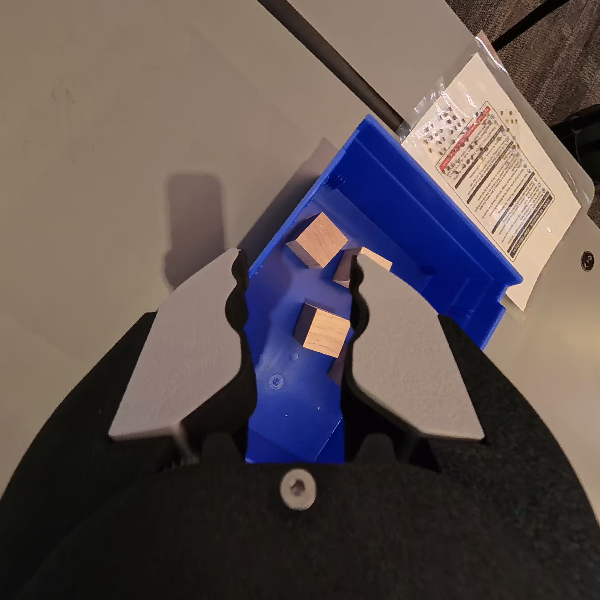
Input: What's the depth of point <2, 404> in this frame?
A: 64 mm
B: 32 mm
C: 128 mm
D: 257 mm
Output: D
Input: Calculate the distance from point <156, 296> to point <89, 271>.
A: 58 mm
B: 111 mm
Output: A
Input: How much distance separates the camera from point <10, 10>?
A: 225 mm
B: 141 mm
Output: A
